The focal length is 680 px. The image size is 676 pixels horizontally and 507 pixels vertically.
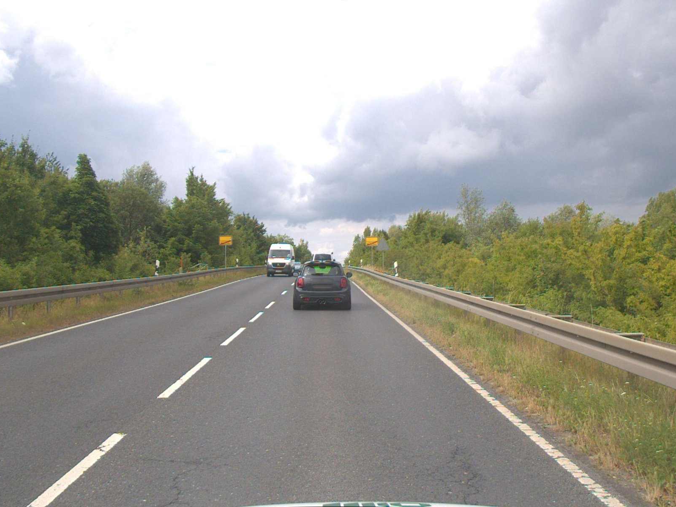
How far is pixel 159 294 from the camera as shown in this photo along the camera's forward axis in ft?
83.1

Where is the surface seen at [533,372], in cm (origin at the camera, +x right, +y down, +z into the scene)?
(231, 134, 805)

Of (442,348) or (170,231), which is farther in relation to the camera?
(170,231)

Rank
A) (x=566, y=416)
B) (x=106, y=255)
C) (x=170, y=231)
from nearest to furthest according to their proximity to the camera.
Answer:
(x=566, y=416), (x=106, y=255), (x=170, y=231)

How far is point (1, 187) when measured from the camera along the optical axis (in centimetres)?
2110

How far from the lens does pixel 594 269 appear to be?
13818 millimetres

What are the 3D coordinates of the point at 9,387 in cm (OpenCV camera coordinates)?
(-384, 149, 799)

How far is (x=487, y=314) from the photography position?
11637 mm

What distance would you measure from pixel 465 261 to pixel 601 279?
1488 centimetres

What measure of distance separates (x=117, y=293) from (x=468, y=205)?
37788 mm

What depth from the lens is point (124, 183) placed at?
59.2 m

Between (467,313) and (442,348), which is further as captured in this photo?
(467,313)

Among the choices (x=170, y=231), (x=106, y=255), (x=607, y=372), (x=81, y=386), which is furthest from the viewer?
(x=170, y=231)

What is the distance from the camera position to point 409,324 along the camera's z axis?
15.8m

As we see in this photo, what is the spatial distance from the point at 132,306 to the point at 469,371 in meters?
13.5

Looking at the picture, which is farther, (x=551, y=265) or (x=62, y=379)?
(x=551, y=265)

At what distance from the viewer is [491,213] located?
51.3 metres

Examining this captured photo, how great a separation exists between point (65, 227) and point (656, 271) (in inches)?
1008

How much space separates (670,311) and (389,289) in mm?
17572

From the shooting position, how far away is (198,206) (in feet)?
189

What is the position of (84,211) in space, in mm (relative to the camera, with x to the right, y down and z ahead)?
(-11168, -1752, 30067)

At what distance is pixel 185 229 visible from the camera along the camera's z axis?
195 ft

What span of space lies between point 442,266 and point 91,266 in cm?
1466
